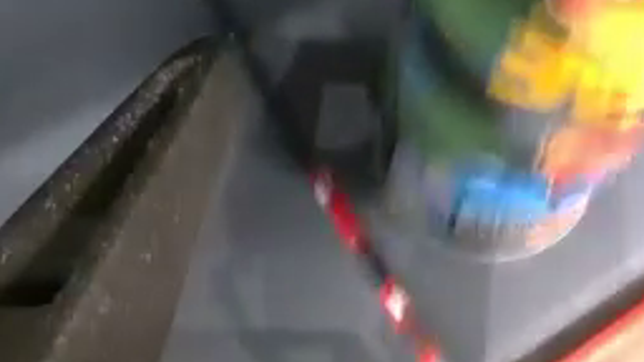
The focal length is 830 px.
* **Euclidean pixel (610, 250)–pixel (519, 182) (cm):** 8.8
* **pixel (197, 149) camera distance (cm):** 12.1
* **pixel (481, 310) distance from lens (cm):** 23.9
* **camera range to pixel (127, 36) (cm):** 26.5
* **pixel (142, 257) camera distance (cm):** 10.4
